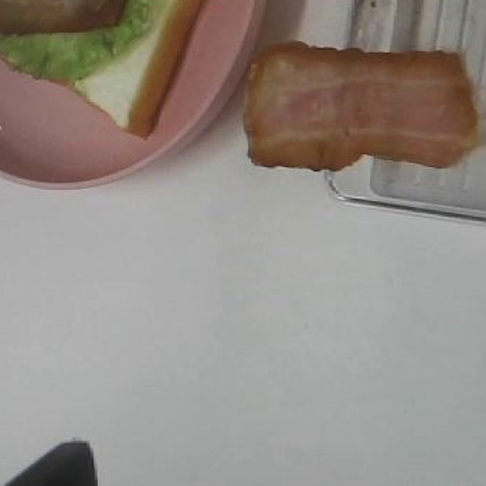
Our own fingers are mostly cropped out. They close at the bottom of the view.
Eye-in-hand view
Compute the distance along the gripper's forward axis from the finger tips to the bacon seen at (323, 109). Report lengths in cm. ~16.9 cm
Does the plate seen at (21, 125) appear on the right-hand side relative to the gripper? no
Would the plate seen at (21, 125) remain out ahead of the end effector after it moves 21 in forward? no
